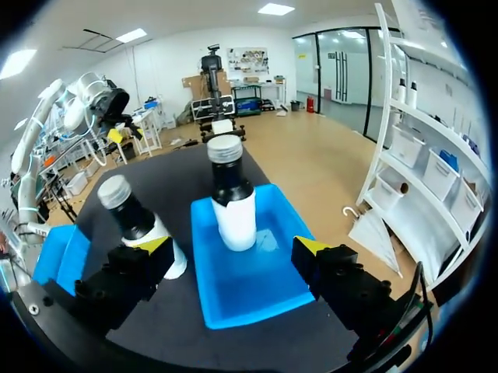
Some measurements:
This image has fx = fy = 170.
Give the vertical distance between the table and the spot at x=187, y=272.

0.0 inches

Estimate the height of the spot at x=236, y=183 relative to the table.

5.8 inches

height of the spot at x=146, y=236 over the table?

4.9 inches

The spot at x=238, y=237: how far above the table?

1.7 inches

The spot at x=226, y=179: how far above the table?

6.1 inches

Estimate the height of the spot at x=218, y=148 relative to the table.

7.7 inches

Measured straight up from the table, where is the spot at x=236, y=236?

2.0 inches

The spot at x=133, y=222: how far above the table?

5.8 inches

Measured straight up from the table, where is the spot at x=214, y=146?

7.7 inches

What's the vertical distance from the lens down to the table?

10.7 inches

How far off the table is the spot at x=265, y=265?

0.0 inches

